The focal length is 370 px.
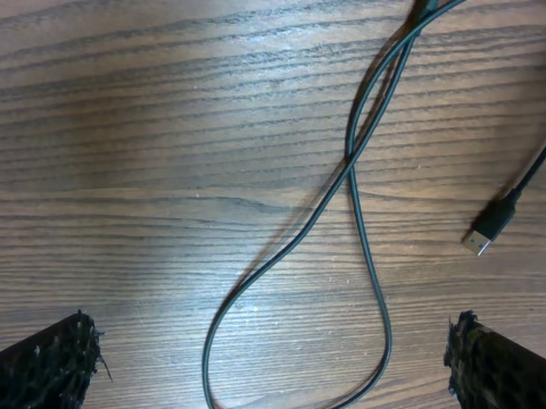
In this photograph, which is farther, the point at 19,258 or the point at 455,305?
the point at 455,305

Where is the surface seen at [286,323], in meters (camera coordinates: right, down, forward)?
(0.009, 0.081, 0.252)

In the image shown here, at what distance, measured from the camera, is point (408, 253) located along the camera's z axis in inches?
9.80

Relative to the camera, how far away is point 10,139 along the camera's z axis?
18.0 cm

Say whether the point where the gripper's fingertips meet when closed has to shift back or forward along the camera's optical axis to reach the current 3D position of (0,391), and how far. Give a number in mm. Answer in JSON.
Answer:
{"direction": "back", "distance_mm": 30}

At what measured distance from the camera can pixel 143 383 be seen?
0.819ft

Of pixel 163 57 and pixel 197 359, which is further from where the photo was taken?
pixel 197 359

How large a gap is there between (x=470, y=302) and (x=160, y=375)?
23.1 cm

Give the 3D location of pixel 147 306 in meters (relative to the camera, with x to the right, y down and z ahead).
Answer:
(-0.077, 0.063, 0.228)

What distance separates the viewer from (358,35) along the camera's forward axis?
191 mm

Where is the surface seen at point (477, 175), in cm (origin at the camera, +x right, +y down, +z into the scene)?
(13.2, -1.9, 23.5)

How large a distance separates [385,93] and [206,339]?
189 mm

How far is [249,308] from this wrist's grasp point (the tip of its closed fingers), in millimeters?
152

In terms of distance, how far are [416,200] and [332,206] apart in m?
0.056

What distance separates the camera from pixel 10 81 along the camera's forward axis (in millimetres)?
171

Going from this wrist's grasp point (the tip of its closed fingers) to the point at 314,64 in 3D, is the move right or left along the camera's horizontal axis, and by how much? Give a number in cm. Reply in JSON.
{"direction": "right", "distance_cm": 2.1}

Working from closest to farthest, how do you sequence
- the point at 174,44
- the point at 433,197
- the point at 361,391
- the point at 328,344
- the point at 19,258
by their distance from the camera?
the point at 174,44
the point at 19,258
the point at 433,197
the point at 328,344
the point at 361,391

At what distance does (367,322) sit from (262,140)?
15.5cm

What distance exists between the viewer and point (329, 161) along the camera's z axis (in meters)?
0.214

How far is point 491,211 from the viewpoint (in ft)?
0.809

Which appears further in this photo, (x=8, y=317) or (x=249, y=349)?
(x=249, y=349)

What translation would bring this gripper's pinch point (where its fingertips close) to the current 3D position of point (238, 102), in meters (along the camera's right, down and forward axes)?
(-0.018, -0.087, 0.098)

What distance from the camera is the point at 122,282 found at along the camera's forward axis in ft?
0.718

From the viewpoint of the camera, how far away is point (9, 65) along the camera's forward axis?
0.554 ft

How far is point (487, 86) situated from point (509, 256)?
0.128m

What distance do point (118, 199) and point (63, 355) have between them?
129mm

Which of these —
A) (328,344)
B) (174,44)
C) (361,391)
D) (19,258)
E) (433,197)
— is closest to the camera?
(174,44)
